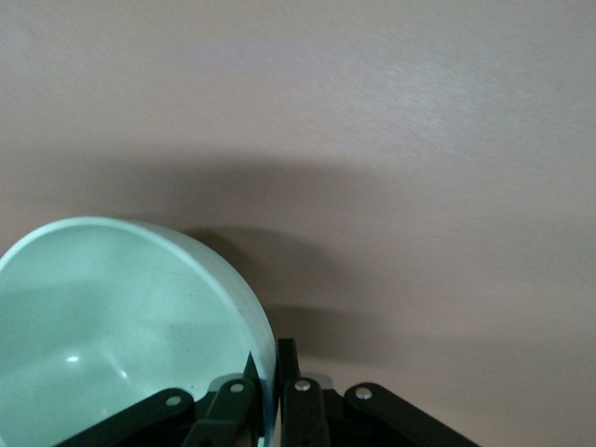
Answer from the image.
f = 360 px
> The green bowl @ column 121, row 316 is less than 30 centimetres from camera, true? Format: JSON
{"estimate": true}
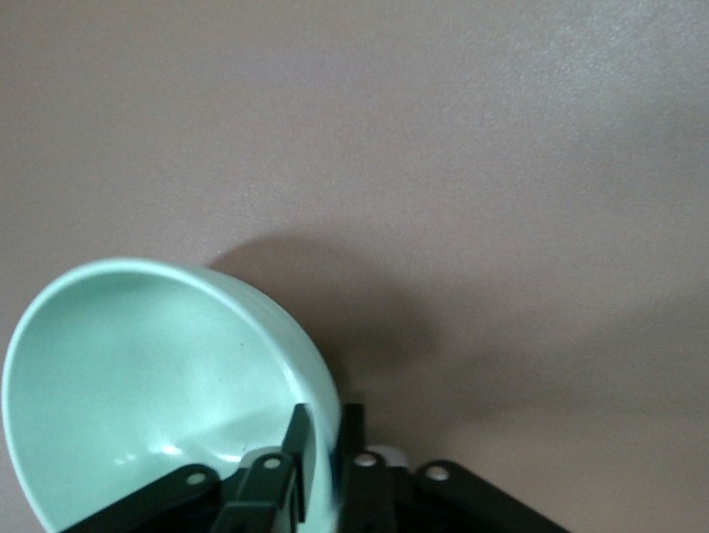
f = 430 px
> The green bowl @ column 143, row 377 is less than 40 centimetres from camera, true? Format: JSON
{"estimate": true}
